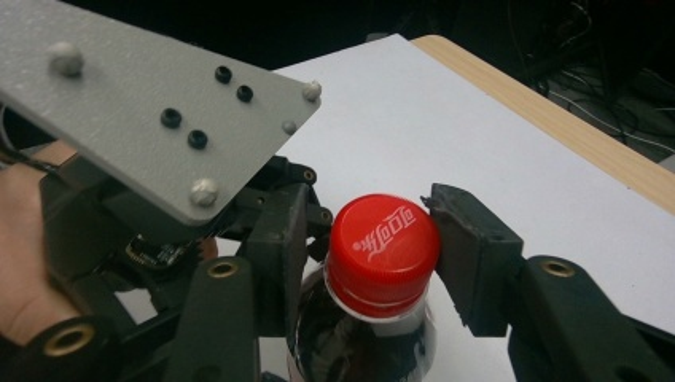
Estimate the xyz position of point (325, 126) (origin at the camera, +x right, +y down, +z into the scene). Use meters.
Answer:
(-0.014, -0.078, 0.424)

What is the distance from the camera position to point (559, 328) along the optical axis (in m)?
0.064

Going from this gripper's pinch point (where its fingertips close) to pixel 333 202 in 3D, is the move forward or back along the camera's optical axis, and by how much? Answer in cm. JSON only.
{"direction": "forward", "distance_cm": 23.5}

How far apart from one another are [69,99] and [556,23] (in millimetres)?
2081

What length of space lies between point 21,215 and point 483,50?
1703 millimetres

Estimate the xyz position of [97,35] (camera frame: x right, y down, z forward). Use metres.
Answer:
(-0.042, -0.027, 0.061)

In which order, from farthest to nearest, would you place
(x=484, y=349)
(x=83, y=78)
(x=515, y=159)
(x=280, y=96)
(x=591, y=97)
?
(x=591, y=97), (x=515, y=159), (x=484, y=349), (x=280, y=96), (x=83, y=78)

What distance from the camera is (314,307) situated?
0.129m

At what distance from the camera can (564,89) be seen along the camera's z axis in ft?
5.261

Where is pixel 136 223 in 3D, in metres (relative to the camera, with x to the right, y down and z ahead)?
(-0.048, 0.008, 0.082)

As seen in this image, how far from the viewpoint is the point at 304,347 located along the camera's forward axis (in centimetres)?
12.8

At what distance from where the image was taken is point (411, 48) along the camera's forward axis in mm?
558

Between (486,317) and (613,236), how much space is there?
1.073 feet

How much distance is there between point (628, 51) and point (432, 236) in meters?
1.767

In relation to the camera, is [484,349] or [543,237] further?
[543,237]

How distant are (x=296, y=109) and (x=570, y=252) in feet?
1.087

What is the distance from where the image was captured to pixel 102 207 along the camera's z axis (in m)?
0.083

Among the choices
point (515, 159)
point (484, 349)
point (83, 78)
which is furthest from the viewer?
point (515, 159)

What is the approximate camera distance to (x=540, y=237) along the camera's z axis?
1.067 feet

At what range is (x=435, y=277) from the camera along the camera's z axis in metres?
0.297

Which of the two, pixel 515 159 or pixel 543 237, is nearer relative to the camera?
pixel 543 237

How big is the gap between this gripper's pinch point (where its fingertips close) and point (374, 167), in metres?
0.272

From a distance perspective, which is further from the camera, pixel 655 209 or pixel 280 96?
pixel 655 209

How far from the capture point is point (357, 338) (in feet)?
0.379

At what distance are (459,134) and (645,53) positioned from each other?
4.371ft

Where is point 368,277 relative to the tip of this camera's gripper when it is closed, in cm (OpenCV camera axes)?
(0.0, 1.7, -1.8)

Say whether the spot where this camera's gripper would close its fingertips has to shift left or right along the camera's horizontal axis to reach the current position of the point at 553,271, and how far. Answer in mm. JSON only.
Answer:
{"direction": "right", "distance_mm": 42}
